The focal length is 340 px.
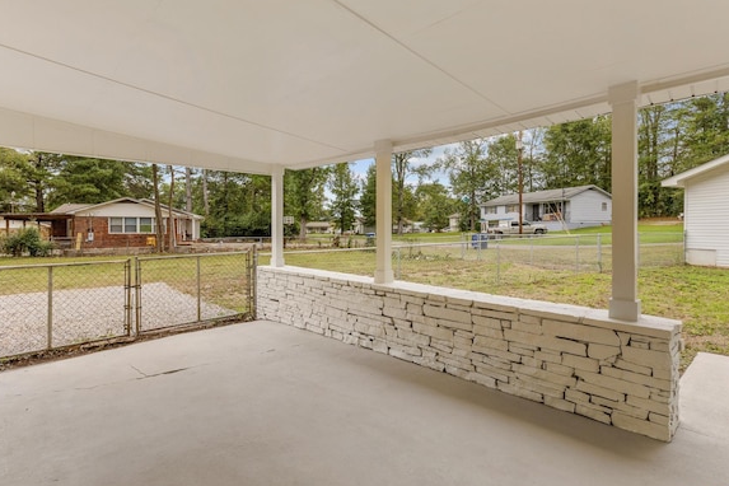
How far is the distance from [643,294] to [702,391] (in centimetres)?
277

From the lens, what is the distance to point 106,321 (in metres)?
5.08

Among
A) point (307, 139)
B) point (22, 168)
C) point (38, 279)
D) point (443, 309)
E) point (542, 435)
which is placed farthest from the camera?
point (22, 168)

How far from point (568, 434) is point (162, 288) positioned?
27.4 ft

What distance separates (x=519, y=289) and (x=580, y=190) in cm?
190

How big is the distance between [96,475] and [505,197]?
18.9 ft

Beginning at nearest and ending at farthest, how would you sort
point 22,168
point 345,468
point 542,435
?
point 345,468
point 542,435
point 22,168

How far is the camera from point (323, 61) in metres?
2.11

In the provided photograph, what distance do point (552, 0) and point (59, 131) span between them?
4.34 m

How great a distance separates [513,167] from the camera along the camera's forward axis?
5.59 meters

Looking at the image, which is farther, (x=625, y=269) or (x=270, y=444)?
(x=625, y=269)

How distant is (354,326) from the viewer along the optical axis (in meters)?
4.17

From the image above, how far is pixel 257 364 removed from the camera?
3.49 m

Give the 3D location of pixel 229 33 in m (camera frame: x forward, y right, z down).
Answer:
(1.79, -0.73, -1.13)

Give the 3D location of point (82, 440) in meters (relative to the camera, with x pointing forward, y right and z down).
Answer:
(2.13, -1.83, 1.28)

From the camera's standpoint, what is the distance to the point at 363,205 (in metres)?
13.9

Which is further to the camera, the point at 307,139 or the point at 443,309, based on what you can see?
the point at 307,139

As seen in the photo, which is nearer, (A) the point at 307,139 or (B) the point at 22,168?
(A) the point at 307,139

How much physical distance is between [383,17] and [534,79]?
132 cm

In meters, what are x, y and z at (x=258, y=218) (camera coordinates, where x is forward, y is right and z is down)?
(15.90, -5.05, -1.19)

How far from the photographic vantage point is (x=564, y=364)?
2645 millimetres

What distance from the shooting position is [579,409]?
8.51 ft

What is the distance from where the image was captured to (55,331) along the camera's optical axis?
14.8ft
